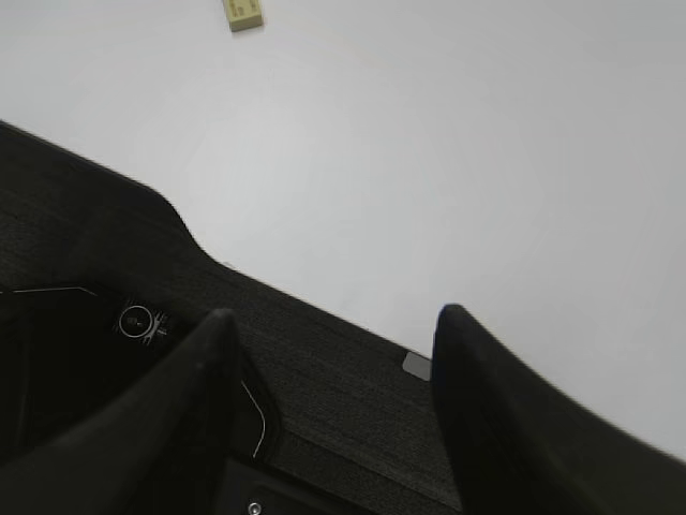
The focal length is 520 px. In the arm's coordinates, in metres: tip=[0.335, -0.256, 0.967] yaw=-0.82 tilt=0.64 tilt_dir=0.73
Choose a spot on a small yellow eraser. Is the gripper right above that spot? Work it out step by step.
Small yellow eraser: pixel (241, 16)
Spot straight below the gripper: (325, 349)
Offset right in the picture ≈ -0.054 m
Offset up in the picture ≈ 0.202 m
Picture right, in the arm's axes = (cos(yaw), sin(yaw)) = (cos(-0.82), sin(-0.82)) = (0.682, -0.731)
Picture up, in the arm's axes = (-sin(yaw), cos(yaw)) = (0.731, 0.682)
Move = offset right × picture right + offset up × picture up = -0.054 × (0.682, -0.731) + 0.202 × (0.731, 0.682) = (0.111, 0.177) m
New position = tip + move = (0.335, -0.256) + (0.111, 0.177) = (0.446, -0.079) m
Length of the move = √(0.111² + 0.177²) = 0.209 m
Lined up (within 0.02 m)? 0.209 ≥ 0.02, so no
